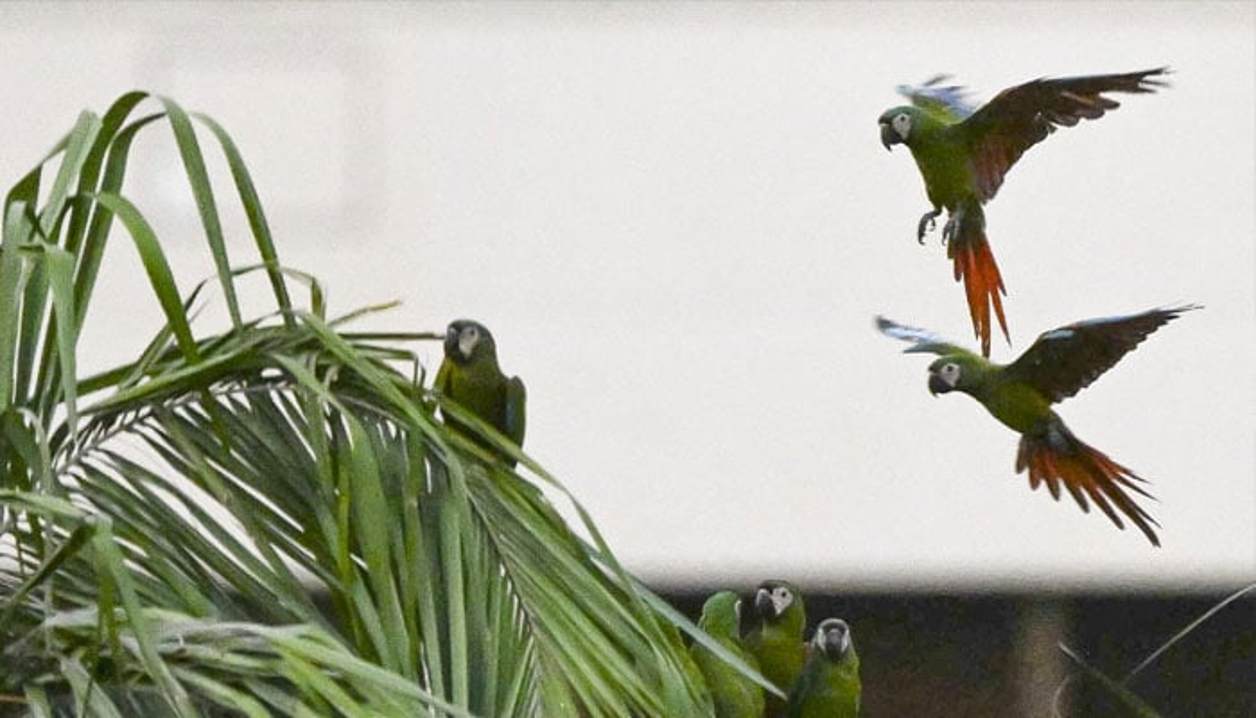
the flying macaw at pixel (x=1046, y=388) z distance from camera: 345 centimetres
